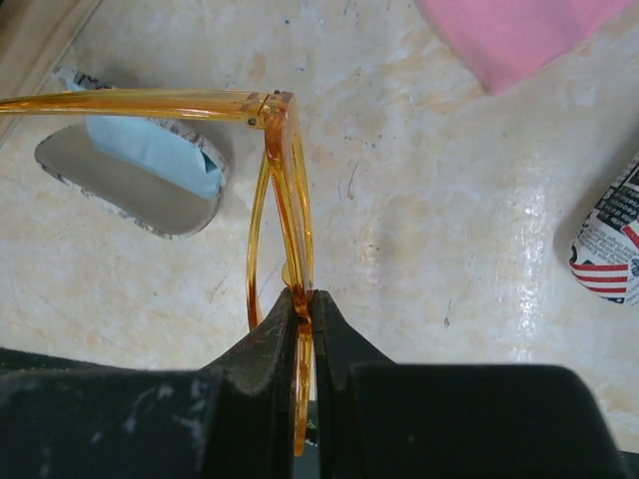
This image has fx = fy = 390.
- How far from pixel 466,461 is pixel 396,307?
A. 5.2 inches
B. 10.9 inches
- B
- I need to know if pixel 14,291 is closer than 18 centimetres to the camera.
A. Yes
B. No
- B
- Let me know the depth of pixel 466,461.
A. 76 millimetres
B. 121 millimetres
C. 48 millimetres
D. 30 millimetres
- D
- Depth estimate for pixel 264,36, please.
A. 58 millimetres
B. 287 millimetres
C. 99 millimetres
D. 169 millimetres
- B
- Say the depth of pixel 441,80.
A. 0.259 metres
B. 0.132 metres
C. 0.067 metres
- A
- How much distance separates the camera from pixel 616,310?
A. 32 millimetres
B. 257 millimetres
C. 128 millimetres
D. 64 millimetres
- B
